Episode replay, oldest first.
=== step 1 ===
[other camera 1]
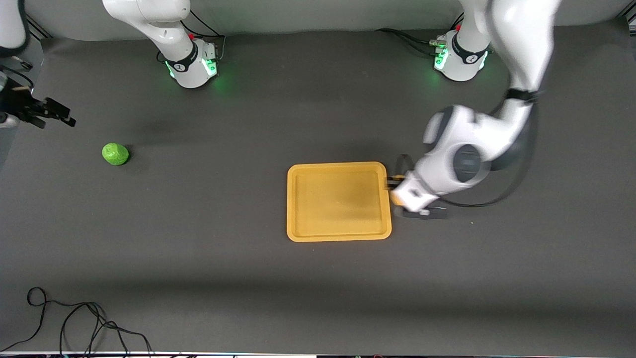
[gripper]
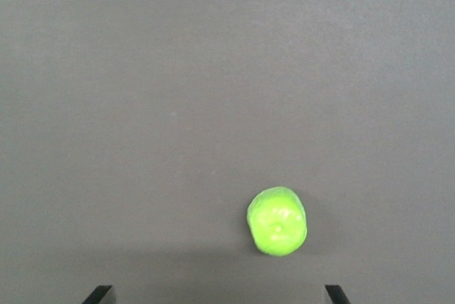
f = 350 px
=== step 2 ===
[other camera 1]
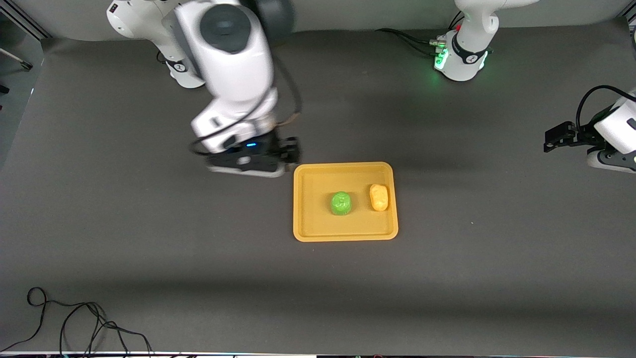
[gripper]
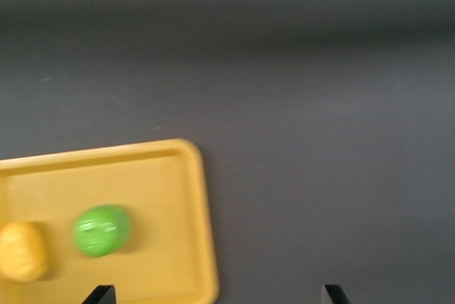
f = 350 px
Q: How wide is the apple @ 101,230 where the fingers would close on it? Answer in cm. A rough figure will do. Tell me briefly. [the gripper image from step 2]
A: The width across the apple @ 101,230 works out to 8 cm.
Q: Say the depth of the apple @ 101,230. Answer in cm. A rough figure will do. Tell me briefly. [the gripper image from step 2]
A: The apple @ 101,230 sits 49 cm from the camera.
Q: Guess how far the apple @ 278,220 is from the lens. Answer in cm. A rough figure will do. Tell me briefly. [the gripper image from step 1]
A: The estimated depth of the apple @ 278,220 from the camera is 36 cm.
